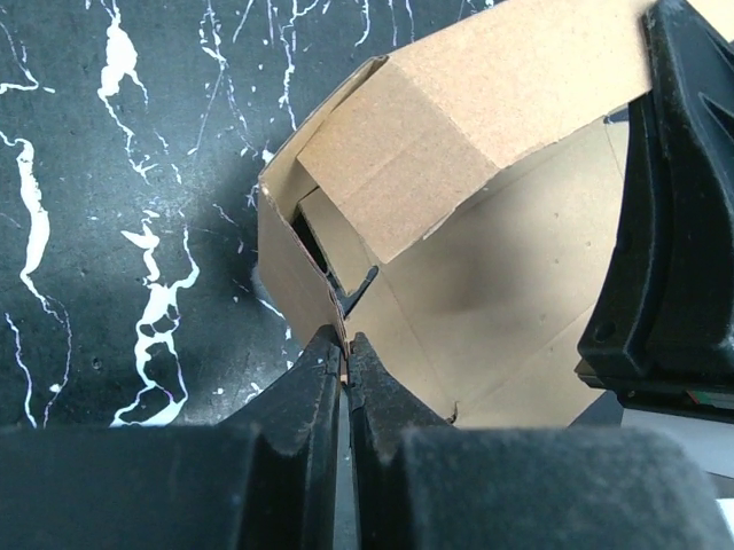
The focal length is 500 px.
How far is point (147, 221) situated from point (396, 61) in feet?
0.379

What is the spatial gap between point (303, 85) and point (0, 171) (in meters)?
0.124

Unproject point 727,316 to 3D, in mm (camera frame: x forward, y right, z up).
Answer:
(133, 96, -11)

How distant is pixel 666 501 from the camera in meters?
0.031

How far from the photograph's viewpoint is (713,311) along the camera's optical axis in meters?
0.137

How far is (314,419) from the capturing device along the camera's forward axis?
0.079 metres

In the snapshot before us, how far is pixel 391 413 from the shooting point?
0.083 meters

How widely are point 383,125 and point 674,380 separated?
113 millimetres

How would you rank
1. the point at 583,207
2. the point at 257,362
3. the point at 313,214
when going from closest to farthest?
1. the point at 313,214
2. the point at 257,362
3. the point at 583,207

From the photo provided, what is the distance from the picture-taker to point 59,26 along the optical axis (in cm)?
17.9

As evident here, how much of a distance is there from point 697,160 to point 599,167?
0.500 feet

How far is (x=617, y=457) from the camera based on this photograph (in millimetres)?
32

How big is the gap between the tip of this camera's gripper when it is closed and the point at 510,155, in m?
0.072

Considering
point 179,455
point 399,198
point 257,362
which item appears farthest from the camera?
point 257,362

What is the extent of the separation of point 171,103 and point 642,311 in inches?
7.40

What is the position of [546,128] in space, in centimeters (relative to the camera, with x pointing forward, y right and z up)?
(14.7, 5.2, 4.3)

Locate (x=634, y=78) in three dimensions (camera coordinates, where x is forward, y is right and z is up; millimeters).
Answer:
(162, 86, 63)

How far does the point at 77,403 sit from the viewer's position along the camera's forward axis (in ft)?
0.602

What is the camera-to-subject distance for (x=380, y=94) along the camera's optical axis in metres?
0.145

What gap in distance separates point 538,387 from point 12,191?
258 mm

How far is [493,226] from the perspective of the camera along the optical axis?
265 millimetres

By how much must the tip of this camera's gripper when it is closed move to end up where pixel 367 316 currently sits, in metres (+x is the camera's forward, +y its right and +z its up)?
(0.083, 0.007, 0.000)

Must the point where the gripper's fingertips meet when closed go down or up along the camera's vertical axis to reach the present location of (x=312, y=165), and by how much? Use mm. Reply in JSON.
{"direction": "up", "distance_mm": 52}

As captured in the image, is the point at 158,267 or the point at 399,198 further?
the point at 158,267

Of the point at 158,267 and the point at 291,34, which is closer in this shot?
the point at 158,267

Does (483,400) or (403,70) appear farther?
(483,400)

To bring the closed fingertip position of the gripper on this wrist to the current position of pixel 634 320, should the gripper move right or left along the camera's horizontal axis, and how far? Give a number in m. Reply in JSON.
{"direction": "right", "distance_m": 0.090}
